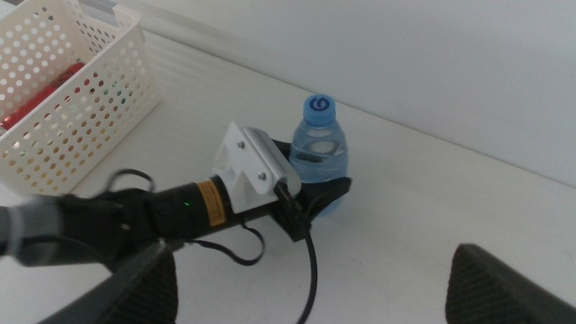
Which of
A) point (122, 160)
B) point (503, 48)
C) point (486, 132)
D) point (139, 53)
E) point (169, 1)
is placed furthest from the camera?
point (169, 1)

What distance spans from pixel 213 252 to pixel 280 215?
5.24 inches

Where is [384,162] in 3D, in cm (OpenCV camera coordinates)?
(13.0, 0.1, 60.9)

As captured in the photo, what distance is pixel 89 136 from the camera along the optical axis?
23.18 inches

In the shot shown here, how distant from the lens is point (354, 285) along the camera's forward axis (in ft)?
1.678

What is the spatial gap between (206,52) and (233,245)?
378 millimetres

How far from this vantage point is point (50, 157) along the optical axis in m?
0.540

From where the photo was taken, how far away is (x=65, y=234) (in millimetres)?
339

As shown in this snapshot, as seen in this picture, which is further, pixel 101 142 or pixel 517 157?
pixel 101 142

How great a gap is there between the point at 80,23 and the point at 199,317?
1.481 ft

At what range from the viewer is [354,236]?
54.8 centimetres

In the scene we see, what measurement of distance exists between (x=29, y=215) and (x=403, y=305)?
37.4cm

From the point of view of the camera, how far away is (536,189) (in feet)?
1.852

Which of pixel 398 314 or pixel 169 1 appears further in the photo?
pixel 169 1

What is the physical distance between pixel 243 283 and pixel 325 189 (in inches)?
6.05

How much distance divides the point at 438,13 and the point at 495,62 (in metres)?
0.081

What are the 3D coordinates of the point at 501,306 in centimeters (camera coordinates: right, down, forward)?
(4.3, 2.9, 9.2)

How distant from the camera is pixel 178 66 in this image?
0.749m

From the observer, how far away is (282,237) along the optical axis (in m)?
0.552

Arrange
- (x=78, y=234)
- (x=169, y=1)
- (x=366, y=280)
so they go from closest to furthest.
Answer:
(x=78, y=234) < (x=366, y=280) < (x=169, y=1)

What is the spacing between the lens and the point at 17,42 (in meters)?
0.630

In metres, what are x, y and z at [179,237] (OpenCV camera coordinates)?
(-0.100, 0.070, 0.415)

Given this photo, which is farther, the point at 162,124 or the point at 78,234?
the point at 162,124
